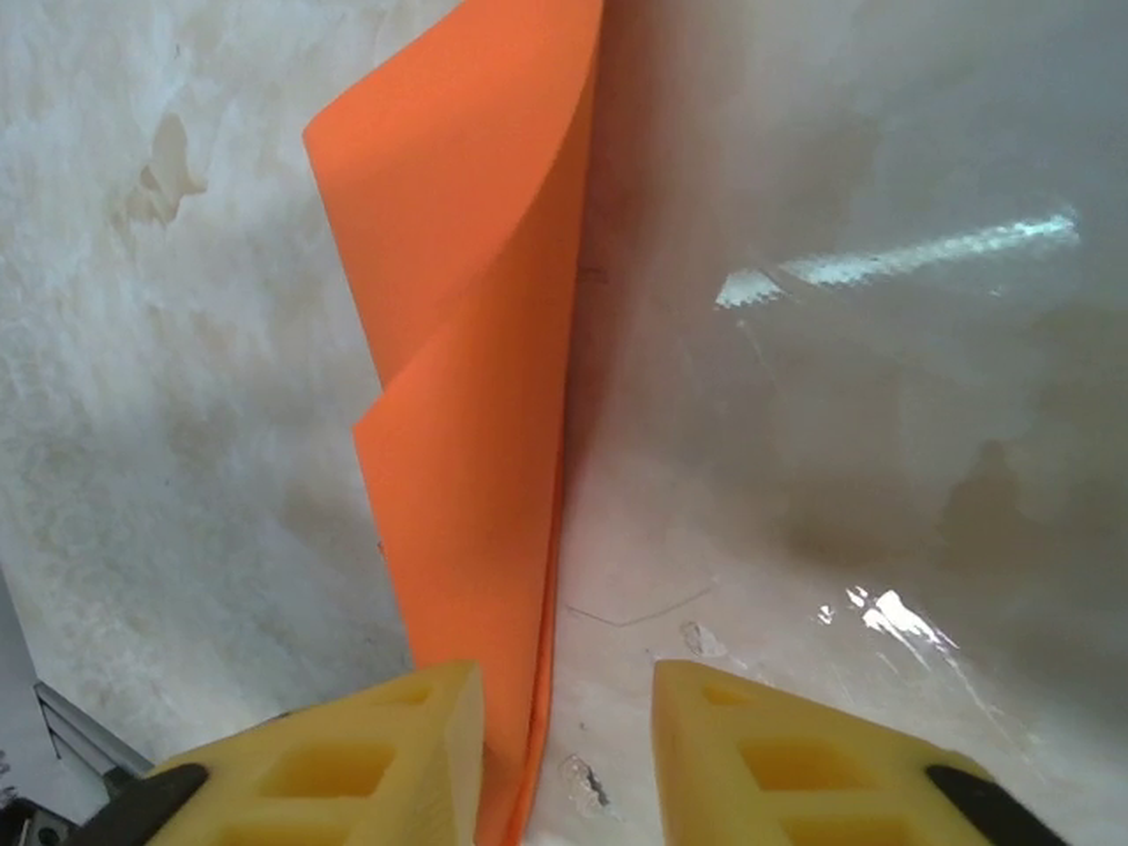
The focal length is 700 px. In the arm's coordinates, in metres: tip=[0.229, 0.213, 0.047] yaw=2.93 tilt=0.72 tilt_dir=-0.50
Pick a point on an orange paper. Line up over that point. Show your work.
Orange paper: pixel (448, 159)
Going straight down, the gripper lands at: (709, 586)
Error right in the picture ≈ -0.053 m
Error up in the picture ≈ 0.075 m
Picture right, in the arm's axes = (cos(yaw), sin(yaw)) = (cos(2.93), sin(2.93)) = (-0.978, 0.210)
Picture up, in the arm's axes = (-sin(yaw), cos(yaw)) = (-0.210, -0.978)
Move = error right × picture right + error up × picture up = -0.053 × (-0.978, 0.210) + 0.075 × (-0.210, -0.978) = (0.036, -0.084) m
Goal = tip + move = (0.229, 0.213) + (0.036, -0.084) = (0.265, 0.129) m
Distance to move = √(0.036² + (-0.084)²) = 0.091 m
Lined up before the move (within 0.02 m)? 0.091 ≥ 0.02, so no
